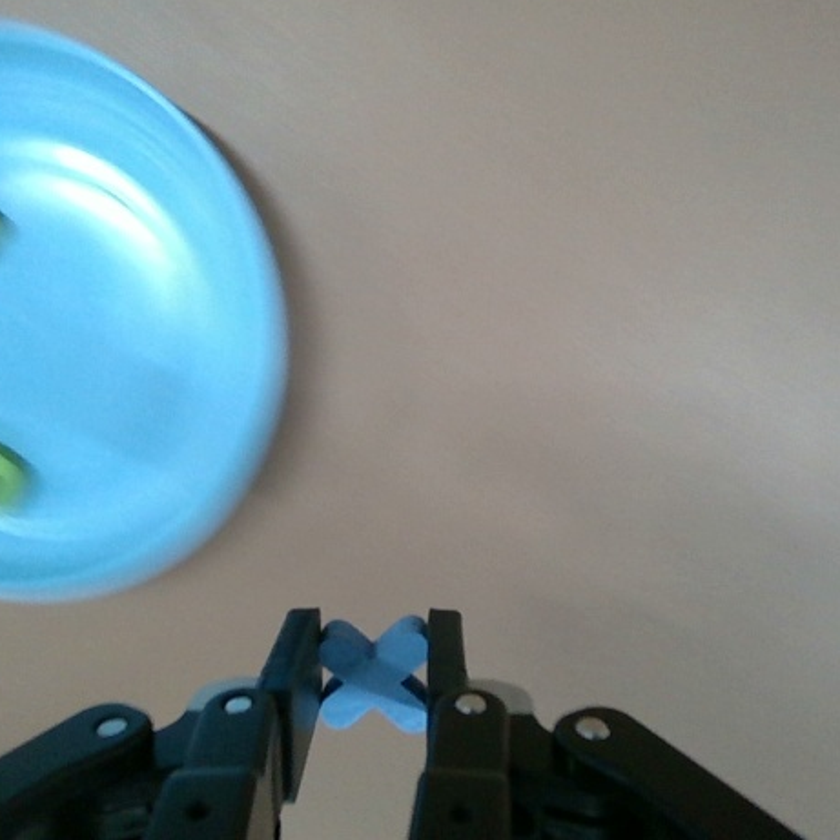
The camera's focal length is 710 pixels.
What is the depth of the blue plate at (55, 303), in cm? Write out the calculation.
Actual size ≈ 19.5 cm
Edges: (56, 35), (56, 598)
Size in the image = 598 - 35 = 563 px
Depth = focal length · actual size / size in the image = 710 · 19.5 / 563 = 24.6 cm
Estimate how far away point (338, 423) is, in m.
0.28
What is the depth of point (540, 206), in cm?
26.1
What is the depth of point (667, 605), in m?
0.29
